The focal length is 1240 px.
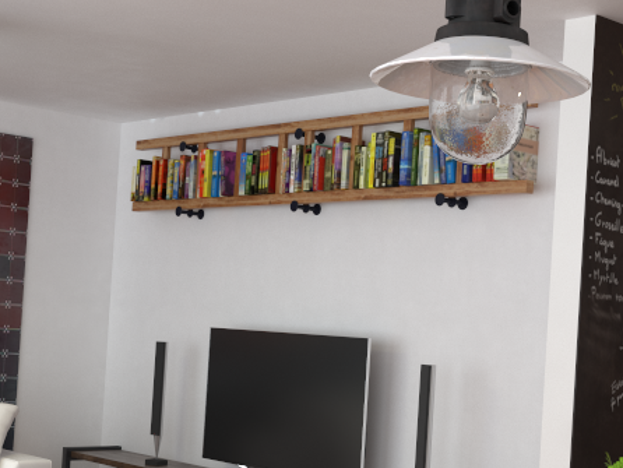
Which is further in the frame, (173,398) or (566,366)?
(173,398)

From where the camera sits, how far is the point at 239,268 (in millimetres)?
6845

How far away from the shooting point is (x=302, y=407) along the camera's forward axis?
19.9 feet

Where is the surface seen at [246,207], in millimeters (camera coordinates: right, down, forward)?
(-355, -143, 6848)

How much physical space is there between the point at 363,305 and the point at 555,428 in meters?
1.76

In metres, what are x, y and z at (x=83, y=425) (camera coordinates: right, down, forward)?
(-1.41, 1.18, 7.65)

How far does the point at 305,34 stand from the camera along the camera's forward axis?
16.9 feet

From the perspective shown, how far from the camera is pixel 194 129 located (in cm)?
728

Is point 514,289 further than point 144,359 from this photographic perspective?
No

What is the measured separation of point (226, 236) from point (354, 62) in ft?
5.54

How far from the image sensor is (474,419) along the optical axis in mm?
5472

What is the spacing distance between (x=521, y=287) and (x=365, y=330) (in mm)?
992

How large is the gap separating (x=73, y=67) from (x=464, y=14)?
438 cm

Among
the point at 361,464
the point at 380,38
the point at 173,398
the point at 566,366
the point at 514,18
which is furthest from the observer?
the point at 173,398

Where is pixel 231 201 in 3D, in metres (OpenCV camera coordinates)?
(-0.43, -0.17, 6.71)

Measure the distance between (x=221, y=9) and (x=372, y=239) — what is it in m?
1.66

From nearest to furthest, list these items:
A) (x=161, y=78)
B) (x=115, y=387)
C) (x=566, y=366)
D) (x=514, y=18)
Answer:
(x=514, y=18), (x=566, y=366), (x=161, y=78), (x=115, y=387)

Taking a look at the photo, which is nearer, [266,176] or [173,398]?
[266,176]

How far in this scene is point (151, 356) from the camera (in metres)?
7.41

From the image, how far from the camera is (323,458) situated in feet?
19.4

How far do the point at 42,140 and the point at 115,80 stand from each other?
1243mm

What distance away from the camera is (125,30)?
5.31m

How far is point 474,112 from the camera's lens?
203cm
